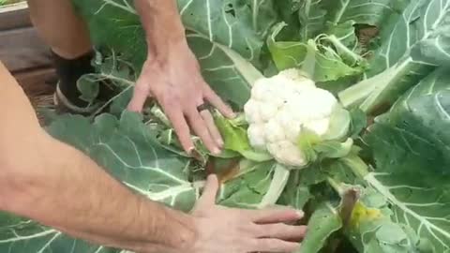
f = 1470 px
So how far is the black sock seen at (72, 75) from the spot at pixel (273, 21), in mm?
554 mm
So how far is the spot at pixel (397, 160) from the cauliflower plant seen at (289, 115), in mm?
201 mm
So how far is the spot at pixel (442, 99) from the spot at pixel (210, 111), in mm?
457 mm
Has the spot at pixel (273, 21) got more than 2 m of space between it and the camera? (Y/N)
Y
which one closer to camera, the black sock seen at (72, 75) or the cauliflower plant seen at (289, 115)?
the cauliflower plant
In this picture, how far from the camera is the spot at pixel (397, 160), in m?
2.412 m
